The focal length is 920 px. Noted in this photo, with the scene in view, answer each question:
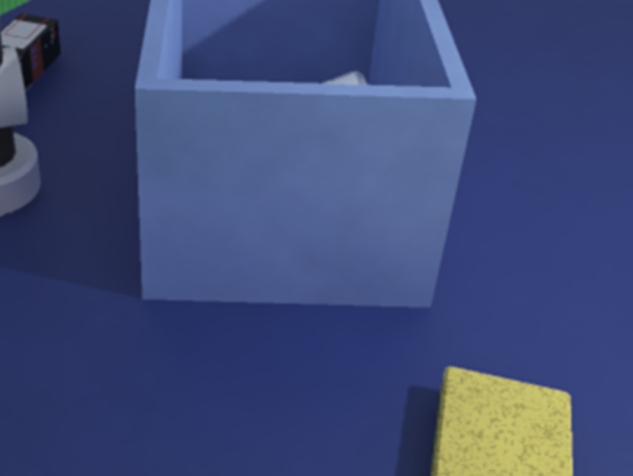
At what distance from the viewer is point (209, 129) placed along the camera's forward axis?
548 mm

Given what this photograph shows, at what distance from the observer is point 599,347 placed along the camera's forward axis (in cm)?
64.2

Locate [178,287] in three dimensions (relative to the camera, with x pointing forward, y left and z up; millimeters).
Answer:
(629, 95, -34)

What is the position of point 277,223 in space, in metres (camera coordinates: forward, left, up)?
(0.598, 0.025, 0.010)

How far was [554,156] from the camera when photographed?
2.668 ft

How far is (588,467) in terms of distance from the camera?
1.859 feet

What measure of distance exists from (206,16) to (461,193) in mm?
274

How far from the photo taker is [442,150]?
56.9 centimetres

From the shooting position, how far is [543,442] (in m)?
0.546

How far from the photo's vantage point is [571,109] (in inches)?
34.46

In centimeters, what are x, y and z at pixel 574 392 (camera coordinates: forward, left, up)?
(61.0, -16.2, -9.7)

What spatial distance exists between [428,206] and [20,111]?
297mm

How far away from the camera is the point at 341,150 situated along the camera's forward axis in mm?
564

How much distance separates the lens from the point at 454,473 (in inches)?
20.59
